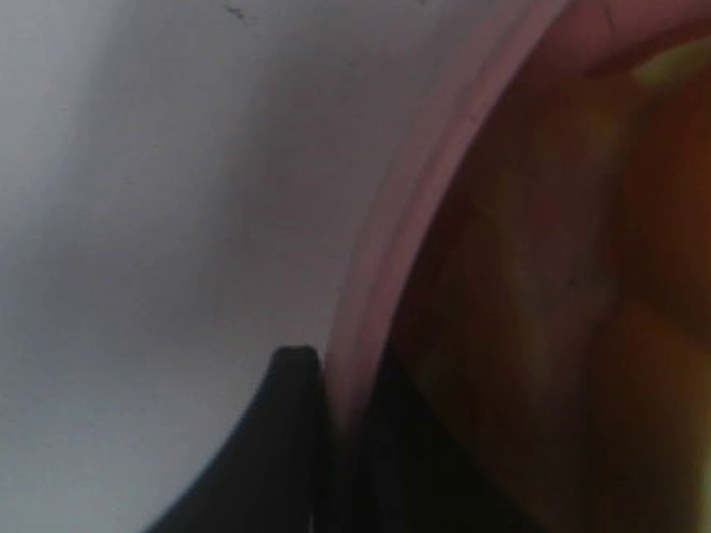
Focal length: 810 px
Prompt: Distance of pixel [546, 366] relative to pixel [553, 441], in centimeters?
Response: about 1 centimetre

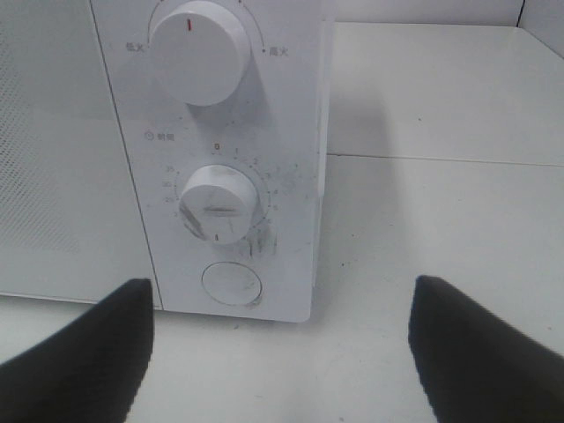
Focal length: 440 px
Prompt: Distance of pixel [55, 112] relative to pixel [176, 59], in centimeters?
Response: about 8 centimetres

